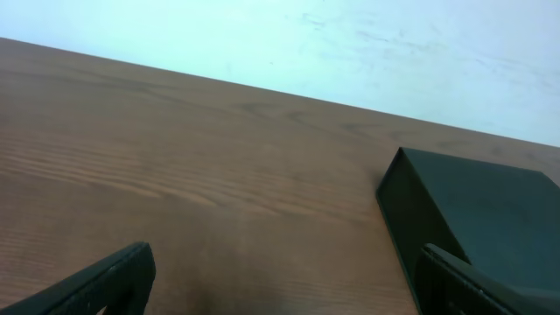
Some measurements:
[request] Report the depth value at pixel x=170, y=149. Say it as you would aloud.
[reply] Three hundred eighty-five millimetres
[request] Which is the more faraway one, pixel x=372, y=47 or the box seen at x=495, y=210?
[reply] Pixel x=372, y=47
[request] Work out how far pixel x=131, y=188 is from the box seen at x=495, y=210. Say it as you would aloud.
[reply] Three hundred eighty-four millimetres
[request] Give me the range from the camera to pixel x=495, y=29. Say it as you would aloud.
[reply] Five hundred sixty millimetres
[request] does pixel x=461, y=22 sit further than 380 millimetres away from the lens
[reply] Yes
[request] How far into the scene is pixel x=162, y=192, counting from the camera? Say it as you would aloud.
[reply] Three hundred twenty-one millimetres
[request] How much distance separates the camera from pixel x=296, y=169? Say it as you would aloud.
[reply] Four hundred seven millimetres
